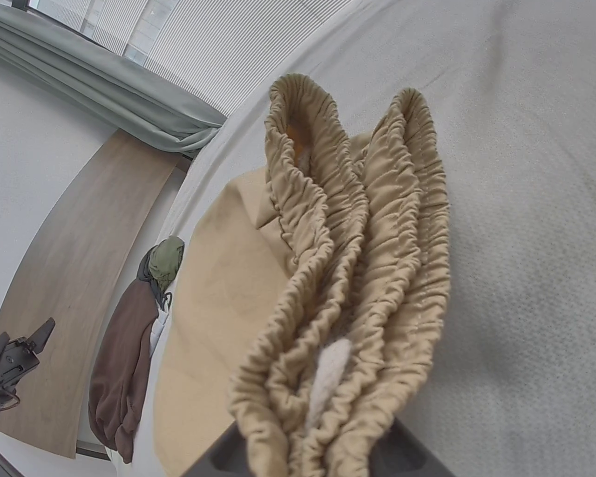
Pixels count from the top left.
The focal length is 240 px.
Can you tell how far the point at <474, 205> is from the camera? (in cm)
8.3cm

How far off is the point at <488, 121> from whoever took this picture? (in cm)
9.1cm

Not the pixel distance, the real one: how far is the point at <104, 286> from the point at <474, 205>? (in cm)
110.2cm

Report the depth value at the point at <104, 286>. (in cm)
78.5cm

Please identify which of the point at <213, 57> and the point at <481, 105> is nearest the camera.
The point at <481, 105>

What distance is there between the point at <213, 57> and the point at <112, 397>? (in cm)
136.6cm

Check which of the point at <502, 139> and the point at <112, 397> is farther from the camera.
The point at <112, 397>

